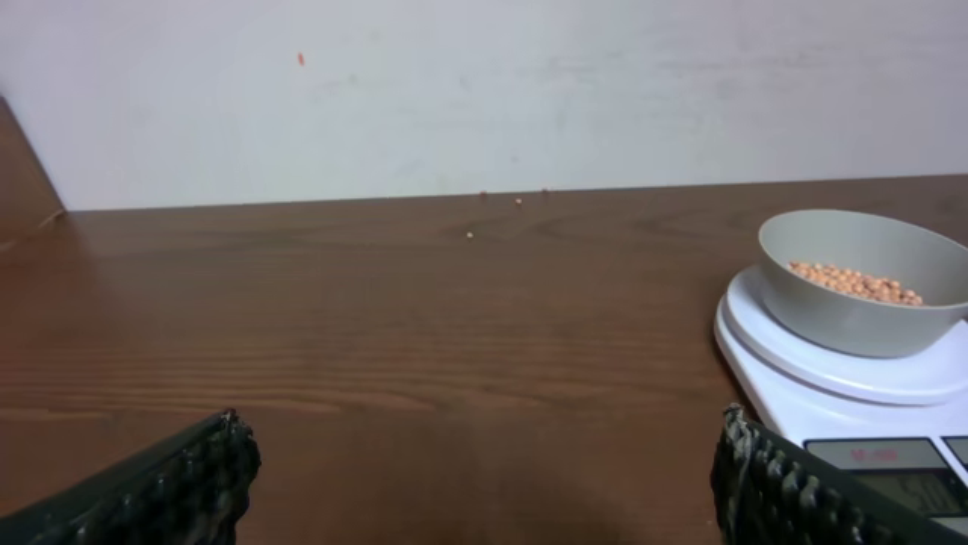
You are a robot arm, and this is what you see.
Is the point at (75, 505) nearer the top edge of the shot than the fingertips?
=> No.
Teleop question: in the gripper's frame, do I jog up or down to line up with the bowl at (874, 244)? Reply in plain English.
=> You'd move down.
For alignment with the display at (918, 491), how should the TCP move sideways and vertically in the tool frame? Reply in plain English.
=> 8 inches right and 5 inches down.
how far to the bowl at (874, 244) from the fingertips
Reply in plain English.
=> The gap is 14 inches.
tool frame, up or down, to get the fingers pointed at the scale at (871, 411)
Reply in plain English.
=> It's down.
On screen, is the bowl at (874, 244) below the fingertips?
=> No.
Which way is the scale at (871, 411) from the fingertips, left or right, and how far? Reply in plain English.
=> For the scale at (871, 411): 8 inches right.
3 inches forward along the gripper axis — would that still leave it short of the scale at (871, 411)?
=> Yes.
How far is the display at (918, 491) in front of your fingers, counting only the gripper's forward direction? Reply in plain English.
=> Approximately 4 inches.
